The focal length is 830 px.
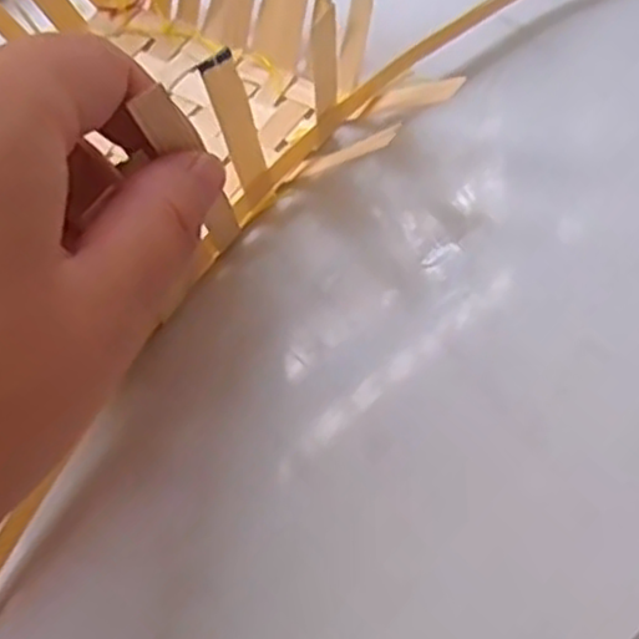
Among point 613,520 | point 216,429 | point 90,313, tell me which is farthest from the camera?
point 216,429

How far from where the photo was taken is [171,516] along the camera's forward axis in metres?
0.208

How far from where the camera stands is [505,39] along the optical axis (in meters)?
0.262

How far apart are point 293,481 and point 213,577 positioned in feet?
0.088

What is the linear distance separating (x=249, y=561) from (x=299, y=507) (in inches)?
0.62

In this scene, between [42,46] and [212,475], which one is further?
[212,475]

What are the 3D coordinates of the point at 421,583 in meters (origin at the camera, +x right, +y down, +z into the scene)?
(0.024, 0.061, 0.194)

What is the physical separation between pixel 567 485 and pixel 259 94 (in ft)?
0.503

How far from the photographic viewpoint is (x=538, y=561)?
191 millimetres

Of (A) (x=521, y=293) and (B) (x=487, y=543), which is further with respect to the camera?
(A) (x=521, y=293)

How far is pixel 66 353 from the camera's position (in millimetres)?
151

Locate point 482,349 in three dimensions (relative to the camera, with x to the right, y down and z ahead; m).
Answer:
(0.043, 0.008, 0.214)

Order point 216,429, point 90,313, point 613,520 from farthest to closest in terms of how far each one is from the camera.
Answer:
point 216,429
point 613,520
point 90,313

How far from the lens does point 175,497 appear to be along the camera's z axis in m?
0.210

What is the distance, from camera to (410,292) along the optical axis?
0.226m

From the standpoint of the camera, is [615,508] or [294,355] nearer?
[615,508]

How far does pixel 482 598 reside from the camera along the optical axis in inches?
7.48

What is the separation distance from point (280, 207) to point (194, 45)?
7.2 centimetres

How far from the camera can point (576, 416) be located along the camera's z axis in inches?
7.99

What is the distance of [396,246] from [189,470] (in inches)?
3.15

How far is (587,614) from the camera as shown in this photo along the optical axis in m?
0.183

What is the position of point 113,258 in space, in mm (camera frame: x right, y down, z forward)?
(-38, -12, 167)

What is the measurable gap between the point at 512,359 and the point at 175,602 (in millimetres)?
97
